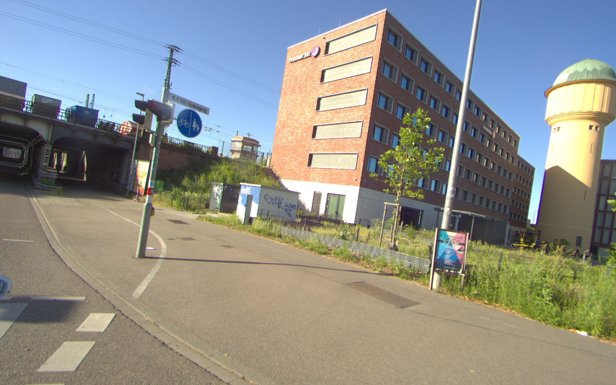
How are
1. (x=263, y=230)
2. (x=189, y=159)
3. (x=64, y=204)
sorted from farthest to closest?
(x=189, y=159)
(x=64, y=204)
(x=263, y=230)

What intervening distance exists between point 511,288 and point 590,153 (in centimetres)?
7417

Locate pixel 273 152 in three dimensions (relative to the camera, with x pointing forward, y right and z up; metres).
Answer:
(39.99, -4.55, 5.87)

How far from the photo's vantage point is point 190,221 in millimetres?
14283

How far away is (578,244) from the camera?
6488 cm

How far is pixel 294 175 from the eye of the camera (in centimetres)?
3649

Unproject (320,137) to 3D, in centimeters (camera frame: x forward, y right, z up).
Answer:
(3406, 121, 657)

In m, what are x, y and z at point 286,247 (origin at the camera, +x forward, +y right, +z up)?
(9.83, -0.70, -1.39)

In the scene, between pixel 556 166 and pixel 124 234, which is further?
pixel 556 166

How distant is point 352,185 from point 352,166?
6.03 feet

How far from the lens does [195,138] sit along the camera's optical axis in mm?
6988

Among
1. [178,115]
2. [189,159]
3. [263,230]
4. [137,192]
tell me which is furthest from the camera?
[189,159]

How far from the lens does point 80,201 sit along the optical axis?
1767cm

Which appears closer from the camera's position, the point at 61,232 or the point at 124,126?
the point at 61,232

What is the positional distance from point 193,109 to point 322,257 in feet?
16.0

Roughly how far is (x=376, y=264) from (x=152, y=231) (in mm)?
6972

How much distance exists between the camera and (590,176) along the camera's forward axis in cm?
6019

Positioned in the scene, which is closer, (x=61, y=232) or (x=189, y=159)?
(x=61, y=232)

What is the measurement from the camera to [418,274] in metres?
7.91

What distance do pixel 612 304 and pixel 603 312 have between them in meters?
0.41

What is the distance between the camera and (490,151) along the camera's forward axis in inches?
2002

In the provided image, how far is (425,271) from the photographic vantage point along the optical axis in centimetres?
752

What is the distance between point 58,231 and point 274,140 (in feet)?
107
